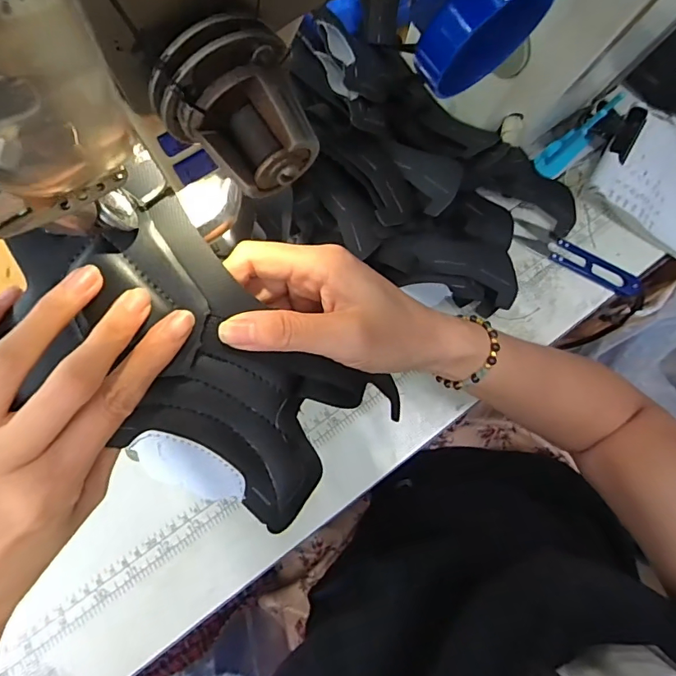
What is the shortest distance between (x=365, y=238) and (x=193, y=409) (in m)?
0.162

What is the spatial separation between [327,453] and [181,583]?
0.448 feet

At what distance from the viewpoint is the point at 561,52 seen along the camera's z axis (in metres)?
0.267

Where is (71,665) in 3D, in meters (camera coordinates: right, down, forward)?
(-0.184, 0.223, 0.359)

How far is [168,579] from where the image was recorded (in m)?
0.366

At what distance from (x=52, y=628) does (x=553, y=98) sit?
1.695 feet

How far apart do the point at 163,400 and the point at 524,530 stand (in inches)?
14.78

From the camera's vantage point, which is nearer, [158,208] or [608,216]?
[158,208]

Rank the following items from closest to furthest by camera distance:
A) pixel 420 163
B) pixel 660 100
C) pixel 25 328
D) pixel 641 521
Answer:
pixel 25 328
pixel 641 521
pixel 420 163
pixel 660 100

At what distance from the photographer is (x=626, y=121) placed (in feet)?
1.308

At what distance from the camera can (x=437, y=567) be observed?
0.328m

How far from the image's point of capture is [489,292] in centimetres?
36.0

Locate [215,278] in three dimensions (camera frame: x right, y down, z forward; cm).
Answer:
(-5.6, -2.8, 21.6)

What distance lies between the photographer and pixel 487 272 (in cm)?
34.9

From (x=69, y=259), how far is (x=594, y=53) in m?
0.317

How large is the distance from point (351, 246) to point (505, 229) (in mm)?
155

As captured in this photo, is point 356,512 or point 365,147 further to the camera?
point 356,512

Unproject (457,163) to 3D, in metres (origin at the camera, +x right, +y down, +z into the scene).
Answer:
(0.086, -0.126, 0.322)

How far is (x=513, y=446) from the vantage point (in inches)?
22.01

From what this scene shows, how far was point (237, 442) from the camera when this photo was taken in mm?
224

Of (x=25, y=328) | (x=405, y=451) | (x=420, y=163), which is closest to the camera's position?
(x=25, y=328)

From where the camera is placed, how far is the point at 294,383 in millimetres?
228

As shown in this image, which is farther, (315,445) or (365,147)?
(315,445)
